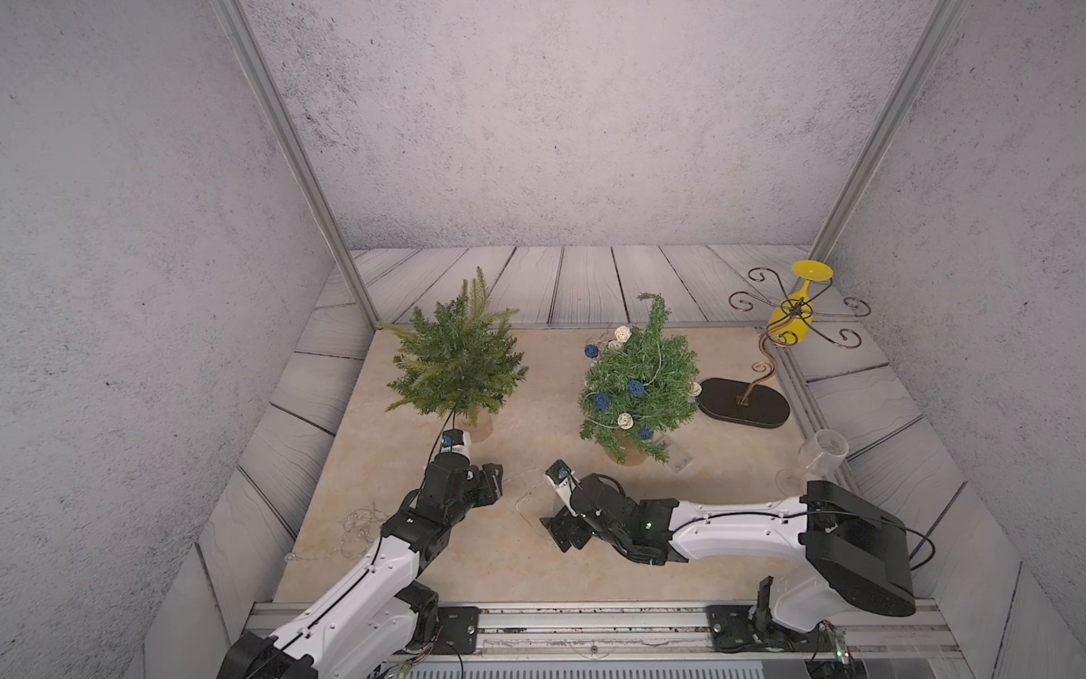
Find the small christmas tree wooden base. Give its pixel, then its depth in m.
(625, 447), 0.835 m
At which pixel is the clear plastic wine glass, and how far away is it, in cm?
(824, 450), 77.5 cm
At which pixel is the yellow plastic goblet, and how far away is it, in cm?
(791, 321), 84.0 cm
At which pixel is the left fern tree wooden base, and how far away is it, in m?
(461, 358), 0.722 m
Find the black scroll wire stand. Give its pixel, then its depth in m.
(796, 316), 0.822 m
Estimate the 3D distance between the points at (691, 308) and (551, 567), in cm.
79.5
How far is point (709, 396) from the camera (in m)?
1.054
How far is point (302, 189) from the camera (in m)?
0.926
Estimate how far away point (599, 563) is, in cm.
82.4
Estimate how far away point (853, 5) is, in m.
0.725
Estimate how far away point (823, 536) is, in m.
0.440
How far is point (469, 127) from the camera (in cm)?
87.1
